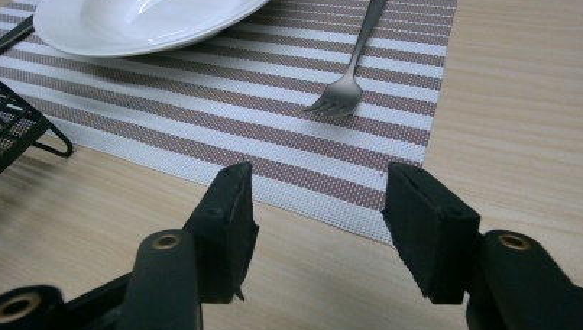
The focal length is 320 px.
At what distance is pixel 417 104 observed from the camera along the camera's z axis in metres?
0.186

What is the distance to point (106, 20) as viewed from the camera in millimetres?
268

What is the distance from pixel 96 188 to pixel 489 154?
0.708ft

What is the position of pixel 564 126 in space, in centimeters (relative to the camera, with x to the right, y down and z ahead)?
(14.5, -2.0, 16.5)

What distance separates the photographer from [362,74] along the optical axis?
0.207 meters

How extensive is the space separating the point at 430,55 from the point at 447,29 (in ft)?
0.110

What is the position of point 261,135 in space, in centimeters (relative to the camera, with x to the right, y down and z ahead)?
(-1.8, -1.8, 18.7)

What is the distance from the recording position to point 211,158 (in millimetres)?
181

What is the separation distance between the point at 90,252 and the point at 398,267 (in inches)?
5.84

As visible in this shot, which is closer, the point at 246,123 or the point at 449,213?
the point at 449,213

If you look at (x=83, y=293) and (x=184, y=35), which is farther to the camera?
(x=184, y=35)

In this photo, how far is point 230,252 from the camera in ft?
0.237

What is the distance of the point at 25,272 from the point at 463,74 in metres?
0.267

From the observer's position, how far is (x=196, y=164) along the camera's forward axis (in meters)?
0.180

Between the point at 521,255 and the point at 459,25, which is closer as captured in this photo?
the point at 521,255

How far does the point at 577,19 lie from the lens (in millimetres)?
213

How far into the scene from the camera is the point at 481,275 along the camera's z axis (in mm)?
67

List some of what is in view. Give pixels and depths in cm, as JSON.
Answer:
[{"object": "fork", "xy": [352, 71], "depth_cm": 20.6}]
